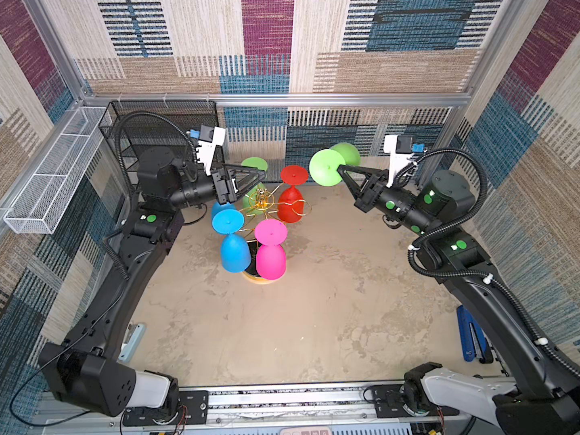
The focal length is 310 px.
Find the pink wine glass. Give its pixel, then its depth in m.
(270, 262), 0.773 m
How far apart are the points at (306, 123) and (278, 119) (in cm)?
10.3
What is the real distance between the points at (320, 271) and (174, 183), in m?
0.613
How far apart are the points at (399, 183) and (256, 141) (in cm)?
67.0
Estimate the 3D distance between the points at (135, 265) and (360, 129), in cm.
90.3
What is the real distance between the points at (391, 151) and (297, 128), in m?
0.586
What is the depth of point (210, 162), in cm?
56.7
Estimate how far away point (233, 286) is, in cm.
95.8
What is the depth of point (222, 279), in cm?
96.6
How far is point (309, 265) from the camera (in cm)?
100.5
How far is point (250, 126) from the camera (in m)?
1.068
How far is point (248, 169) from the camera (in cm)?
57.1
